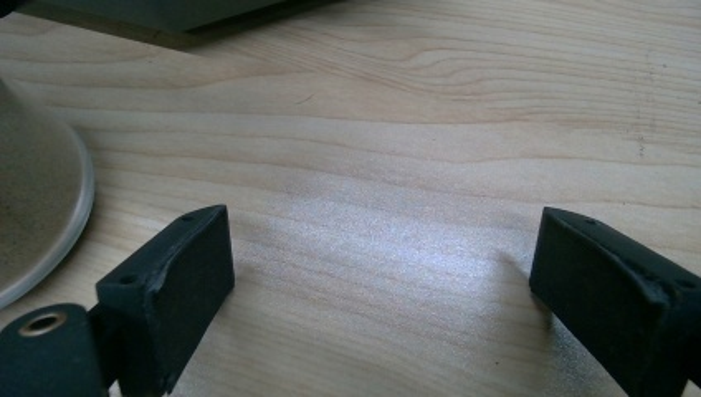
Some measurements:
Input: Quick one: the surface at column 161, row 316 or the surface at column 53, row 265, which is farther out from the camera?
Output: the surface at column 53, row 265
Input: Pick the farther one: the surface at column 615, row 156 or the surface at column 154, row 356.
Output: the surface at column 615, row 156
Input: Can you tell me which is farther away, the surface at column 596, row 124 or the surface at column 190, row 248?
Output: the surface at column 596, row 124
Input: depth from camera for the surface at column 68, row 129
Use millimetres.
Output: 160 millimetres
